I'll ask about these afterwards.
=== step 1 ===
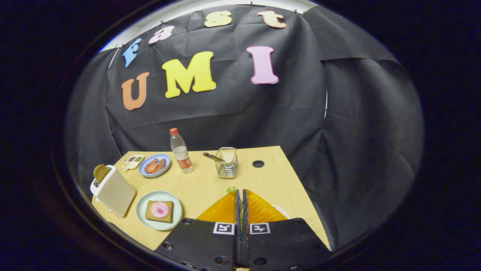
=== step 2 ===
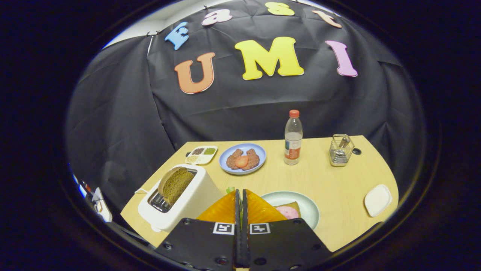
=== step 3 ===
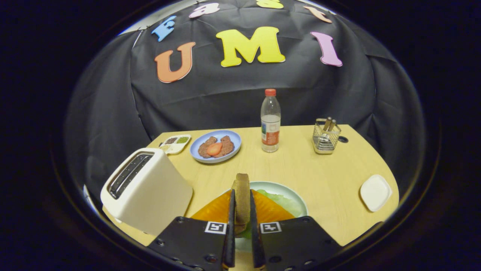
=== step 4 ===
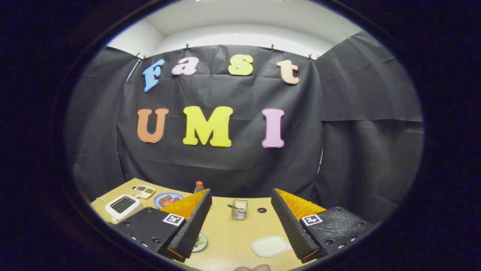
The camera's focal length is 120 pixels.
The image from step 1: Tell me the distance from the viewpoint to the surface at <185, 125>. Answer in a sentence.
From the look of it, the surface at <185, 125> is 72.5 cm from the camera.
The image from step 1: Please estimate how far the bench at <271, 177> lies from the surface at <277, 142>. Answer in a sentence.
The distance separating the bench at <271, 177> and the surface at <277, 142> is roughly 42.6 cm.
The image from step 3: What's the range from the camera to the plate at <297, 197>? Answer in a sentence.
The distance between the lens and the plate at <297, 197> is 22.0 cm.
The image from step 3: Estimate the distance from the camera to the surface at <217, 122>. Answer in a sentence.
From the lens, the surface at <217, 122> is about 72.7 cm away.
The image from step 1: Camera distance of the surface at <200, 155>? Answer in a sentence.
The picture puts the surface at <200, 155> at a depth of 64.5 cm.
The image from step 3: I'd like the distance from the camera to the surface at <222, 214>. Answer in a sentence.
The depth at the surface at <222, 214> is 8.4 cm.
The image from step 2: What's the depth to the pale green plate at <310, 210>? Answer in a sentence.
The picture puts the pale green plate at <310, 210> at a depth of 22.6 cm.
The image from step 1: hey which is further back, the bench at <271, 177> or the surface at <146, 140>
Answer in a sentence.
Of the bench at <271, 177> and the surface at <146, 140>, the one sitting further away is the surface at <146, 140>.
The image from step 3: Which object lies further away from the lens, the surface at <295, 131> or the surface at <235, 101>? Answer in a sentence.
Of the surface at <295, 131> and the surface at <235, 101>, the one sitting further away is the surface at <235, 101>.
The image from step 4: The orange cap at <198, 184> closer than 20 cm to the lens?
Nope
